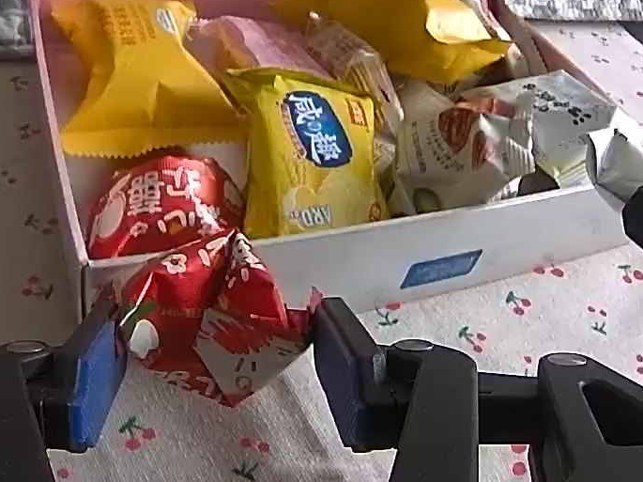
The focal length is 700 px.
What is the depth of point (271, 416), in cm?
20.5
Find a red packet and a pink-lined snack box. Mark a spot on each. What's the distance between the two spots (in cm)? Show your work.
Red packet: pixel (205, 318), depth ≈ 14.0 cm
Pink-lined snack box: pixel (423, 254), depth ≈ 22.9 cm
Offset in the image plane ≈ 7.1 cm
Depth offset = 22.9 − 14.0 = 8.9 cm
Distance = √(offset in the image plane² + depth offset²) = √(7.1² + 8.9²) = 11.4 cm
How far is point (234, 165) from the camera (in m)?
0.264
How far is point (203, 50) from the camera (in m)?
0.315
